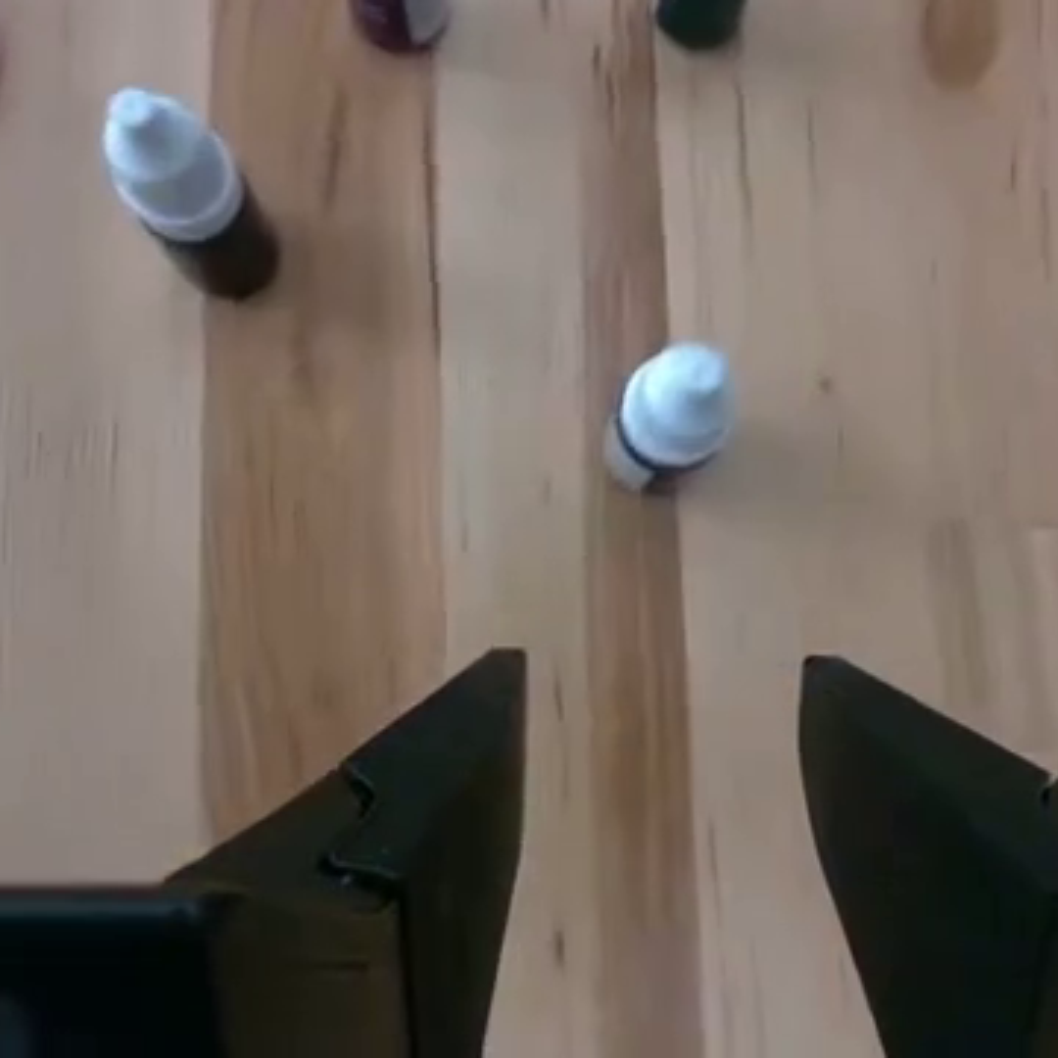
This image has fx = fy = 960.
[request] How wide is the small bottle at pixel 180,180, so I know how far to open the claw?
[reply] Around 1.8 centimetres.
